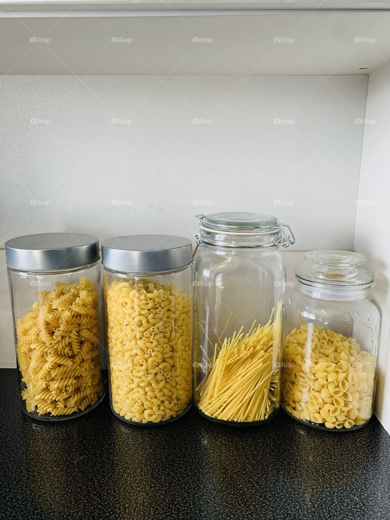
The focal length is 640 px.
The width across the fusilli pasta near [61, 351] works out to 10.1 cm.
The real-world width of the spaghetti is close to 11.2 cm.
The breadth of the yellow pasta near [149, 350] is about 9.8 cm.
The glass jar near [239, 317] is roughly 10.5 cm across.
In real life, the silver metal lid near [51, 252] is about 11.1 cm long.
